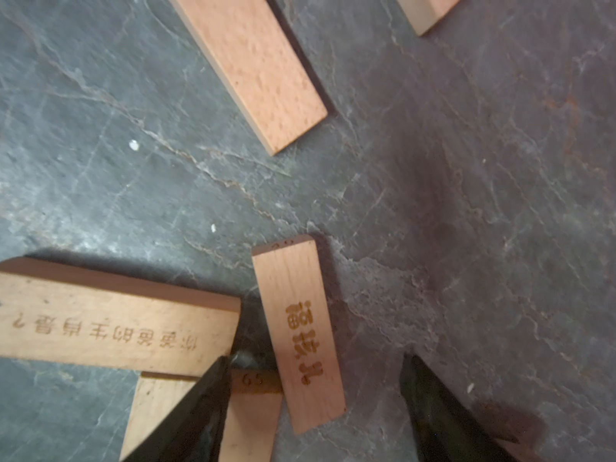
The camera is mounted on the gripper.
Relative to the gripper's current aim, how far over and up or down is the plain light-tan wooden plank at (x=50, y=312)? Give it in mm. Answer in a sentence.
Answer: To face the plain light-tan wooden plank at (x=50, y=312) head-on, the hand should translate 86 mm to the left and 28 mm up.
